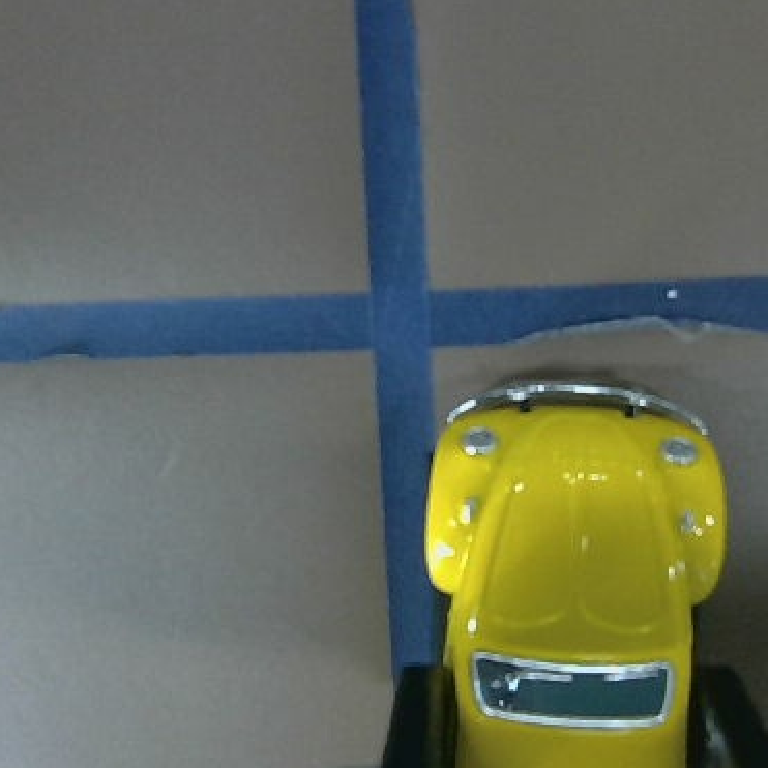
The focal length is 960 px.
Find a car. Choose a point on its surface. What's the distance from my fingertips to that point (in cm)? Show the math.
Where the fingertips would meet: at (566, 724), depth ≈ 16.0 cm
Car: at (576, 495), depth ≈ 13.8 cm
Forward = object depth − fingertip depth = 13.8 − 16.0 = -2.2 cm
Right of the fingertips ≈ 0.0 cm
Down from the fingertips ≈ -4.1 cm
Distance = √(forward² + right² + down²) = √((-2.2)² + 0.0² + (-4.1)²) = 4.7 cm
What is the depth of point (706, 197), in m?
0.164
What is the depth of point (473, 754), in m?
0.131
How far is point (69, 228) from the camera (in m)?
0.166
